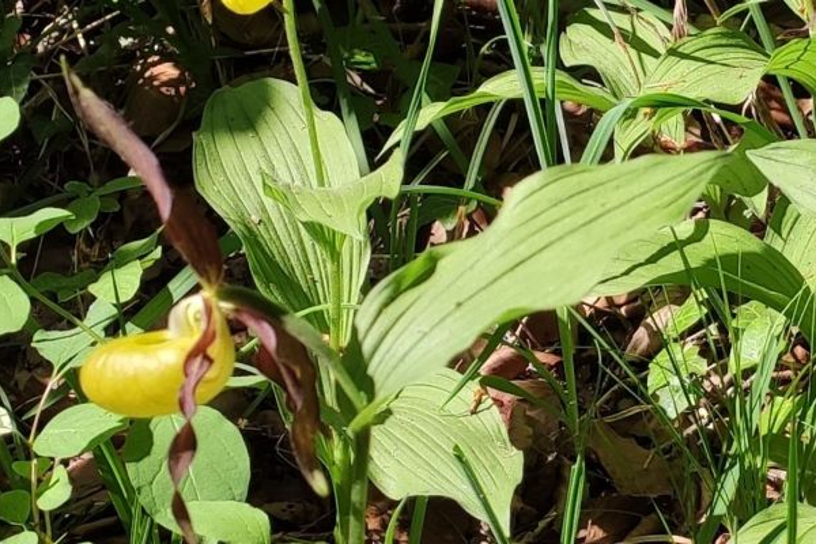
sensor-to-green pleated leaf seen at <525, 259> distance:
469mm
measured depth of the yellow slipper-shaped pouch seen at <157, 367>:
473mm
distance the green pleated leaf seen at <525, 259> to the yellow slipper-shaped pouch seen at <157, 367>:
93mm
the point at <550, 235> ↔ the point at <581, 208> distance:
10mm
